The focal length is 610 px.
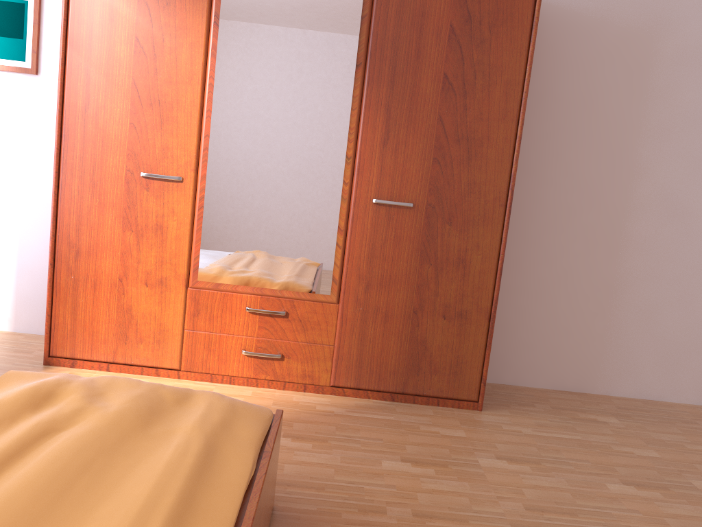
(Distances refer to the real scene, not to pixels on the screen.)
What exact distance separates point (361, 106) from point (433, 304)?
931 millimetres

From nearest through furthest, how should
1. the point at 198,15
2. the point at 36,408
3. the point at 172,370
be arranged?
the point at 36,408, the point at 198,15, the point at 172,370

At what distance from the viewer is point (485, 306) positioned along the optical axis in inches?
108

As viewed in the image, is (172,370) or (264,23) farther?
(172,370)

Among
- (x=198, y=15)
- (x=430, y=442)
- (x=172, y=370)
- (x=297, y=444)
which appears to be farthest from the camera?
(x=172, y=370)

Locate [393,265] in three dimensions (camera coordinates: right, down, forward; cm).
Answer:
(19, 1, 272)

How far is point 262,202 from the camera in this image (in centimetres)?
268

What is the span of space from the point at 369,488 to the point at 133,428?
33.5 inches

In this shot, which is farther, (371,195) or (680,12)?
(680,12)

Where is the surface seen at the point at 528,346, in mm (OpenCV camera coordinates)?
(948, 445, 3252)

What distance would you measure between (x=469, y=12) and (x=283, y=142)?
3.17 ft

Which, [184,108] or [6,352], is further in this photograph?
[6,352]

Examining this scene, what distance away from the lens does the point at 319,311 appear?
2.75 metres

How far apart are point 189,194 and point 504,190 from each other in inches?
54.6

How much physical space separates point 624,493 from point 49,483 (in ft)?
6.13

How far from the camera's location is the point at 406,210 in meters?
2.69

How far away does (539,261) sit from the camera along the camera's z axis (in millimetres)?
3194

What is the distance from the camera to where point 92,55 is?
2597 mm

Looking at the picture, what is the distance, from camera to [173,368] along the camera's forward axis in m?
2.77

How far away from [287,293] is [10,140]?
1667 mm

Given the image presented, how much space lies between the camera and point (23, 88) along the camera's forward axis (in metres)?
3.05

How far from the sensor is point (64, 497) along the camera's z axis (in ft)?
3.66

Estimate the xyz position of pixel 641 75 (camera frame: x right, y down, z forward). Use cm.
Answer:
(147, -95, 308)
